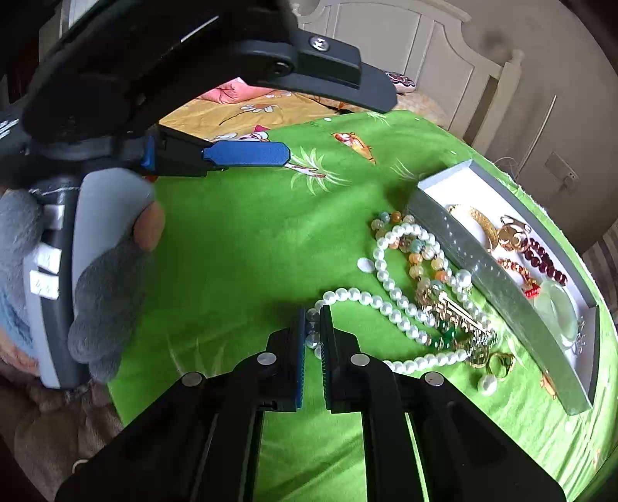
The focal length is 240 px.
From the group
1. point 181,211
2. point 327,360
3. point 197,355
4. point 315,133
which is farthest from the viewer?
point 315,133

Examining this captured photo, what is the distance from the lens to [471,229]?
0.191 meters

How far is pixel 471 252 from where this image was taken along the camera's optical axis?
5.67 inches

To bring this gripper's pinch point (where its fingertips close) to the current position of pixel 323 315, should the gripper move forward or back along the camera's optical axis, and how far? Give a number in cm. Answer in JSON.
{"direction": "back", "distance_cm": 1.9}

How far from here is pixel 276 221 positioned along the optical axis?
0.172 metres

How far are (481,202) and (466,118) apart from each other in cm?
88.9

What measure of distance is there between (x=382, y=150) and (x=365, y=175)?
2.94 inches

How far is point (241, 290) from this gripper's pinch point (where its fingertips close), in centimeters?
4.5

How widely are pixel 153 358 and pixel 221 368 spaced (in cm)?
4.2

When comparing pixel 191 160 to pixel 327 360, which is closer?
pixel 327 360

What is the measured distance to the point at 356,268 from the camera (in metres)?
0.155

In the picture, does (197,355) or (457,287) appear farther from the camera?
(457,287)

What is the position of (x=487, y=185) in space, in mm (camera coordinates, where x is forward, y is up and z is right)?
(235, 91, 227)

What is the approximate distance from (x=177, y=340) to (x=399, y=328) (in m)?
0.129

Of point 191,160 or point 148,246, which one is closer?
point 148,246

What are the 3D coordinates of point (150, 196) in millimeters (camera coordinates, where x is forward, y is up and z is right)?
(79, 24, -66)

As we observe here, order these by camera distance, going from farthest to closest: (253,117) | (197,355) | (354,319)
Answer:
(253,117) > (354,319) > (197,355)

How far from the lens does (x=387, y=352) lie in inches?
4.82

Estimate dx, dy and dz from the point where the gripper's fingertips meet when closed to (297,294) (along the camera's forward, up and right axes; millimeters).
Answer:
(10, 13, -9)

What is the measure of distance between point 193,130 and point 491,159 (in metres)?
1.170

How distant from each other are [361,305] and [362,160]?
164mm

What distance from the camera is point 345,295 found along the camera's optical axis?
0.140 m

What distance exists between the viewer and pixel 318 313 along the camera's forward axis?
12.9cm

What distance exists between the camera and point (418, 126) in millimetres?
357

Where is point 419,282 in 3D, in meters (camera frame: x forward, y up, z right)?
(0.147, -0.018, 0.073)

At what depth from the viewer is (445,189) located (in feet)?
0.718

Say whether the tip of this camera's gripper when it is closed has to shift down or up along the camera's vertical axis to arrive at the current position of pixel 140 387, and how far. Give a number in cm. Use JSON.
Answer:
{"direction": "down", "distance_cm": 3.6}
